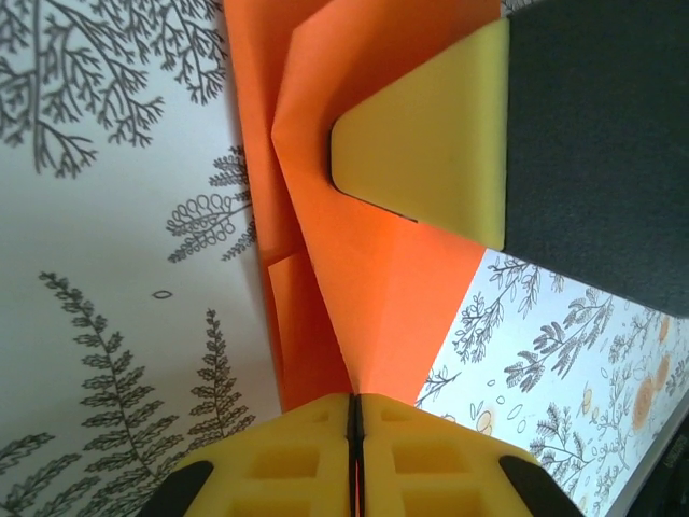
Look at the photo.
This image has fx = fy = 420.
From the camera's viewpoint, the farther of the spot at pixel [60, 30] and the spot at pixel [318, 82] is the spot at pixel [318, 82].
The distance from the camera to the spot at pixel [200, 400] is 0.085 meters.
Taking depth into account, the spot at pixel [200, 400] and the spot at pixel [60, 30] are 0.069 meters apart.
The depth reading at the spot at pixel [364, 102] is 0.080 meters.
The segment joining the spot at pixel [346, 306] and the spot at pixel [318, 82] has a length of 0.050 meters.
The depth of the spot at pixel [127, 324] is 0.075 meters.
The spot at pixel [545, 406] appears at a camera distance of 0.190 meters.
